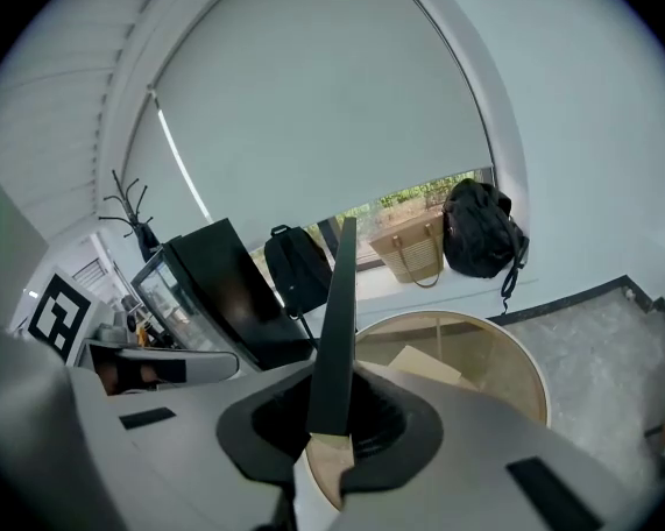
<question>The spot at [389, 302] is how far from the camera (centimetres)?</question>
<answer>The spot at [389, 302] lies at roughly 87.2 centimetres from the camera.</answer>
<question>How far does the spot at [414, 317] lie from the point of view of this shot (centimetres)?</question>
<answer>The z-distance from the camera to the spot at [414, 317] is 59.0 centimetres.</answer>
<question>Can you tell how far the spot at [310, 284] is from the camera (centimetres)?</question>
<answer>The estimated depth of the spot at [310, 284] from the camera is 98.9 centimetres.</answer>
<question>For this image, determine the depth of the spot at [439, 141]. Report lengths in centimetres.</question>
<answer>The distance between the lens and the spot at [439, 141] is 63.6 centimetres.</answer>
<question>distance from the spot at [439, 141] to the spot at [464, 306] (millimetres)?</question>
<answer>The actual distance between the spot at [439, 141] and the spot at [464, 306] is close to 806 millimetres.</answer>
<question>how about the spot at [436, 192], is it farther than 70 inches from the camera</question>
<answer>No.</answer>
